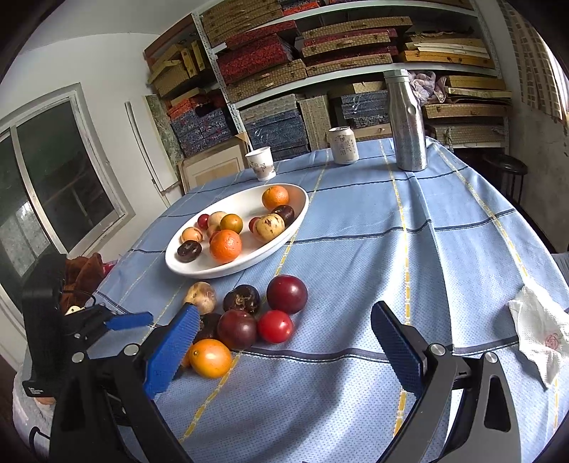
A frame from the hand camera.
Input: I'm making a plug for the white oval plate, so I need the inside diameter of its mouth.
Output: 9.2 inches
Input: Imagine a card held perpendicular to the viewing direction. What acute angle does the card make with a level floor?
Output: 59°
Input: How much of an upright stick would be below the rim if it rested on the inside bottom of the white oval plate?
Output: 1.2 inches
